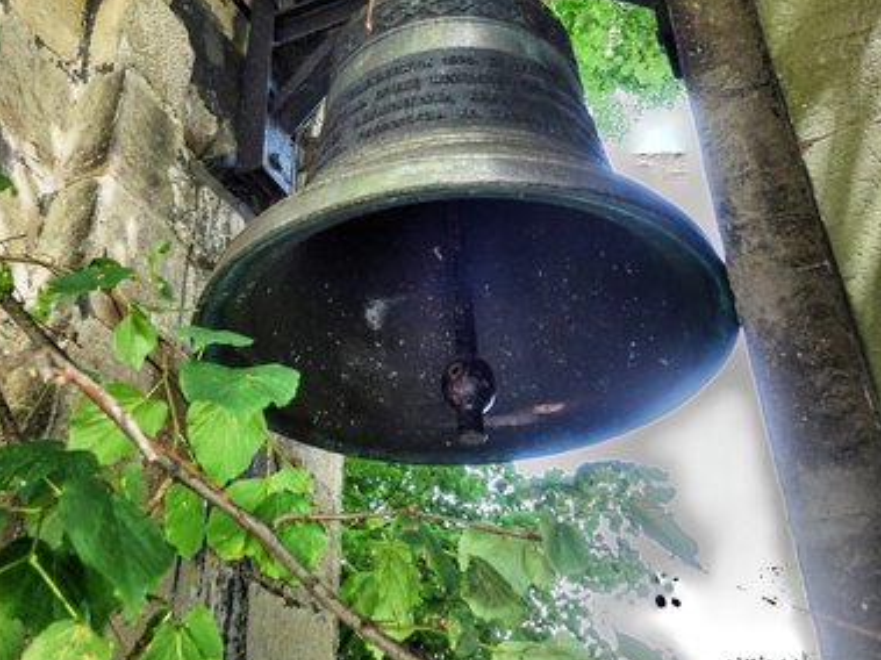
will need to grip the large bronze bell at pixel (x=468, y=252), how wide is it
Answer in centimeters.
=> Somewhere near 62.8cm.
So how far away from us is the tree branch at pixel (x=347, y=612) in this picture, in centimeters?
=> The tree branch at pixel (x=347, y=612) sits about 82.7cm away.
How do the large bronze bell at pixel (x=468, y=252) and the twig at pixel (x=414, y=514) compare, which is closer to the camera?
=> That's the twig.
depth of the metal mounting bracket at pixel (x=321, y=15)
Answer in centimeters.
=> Close to 203.0cm.
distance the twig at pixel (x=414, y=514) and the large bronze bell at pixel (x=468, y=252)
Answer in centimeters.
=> 59.1cm
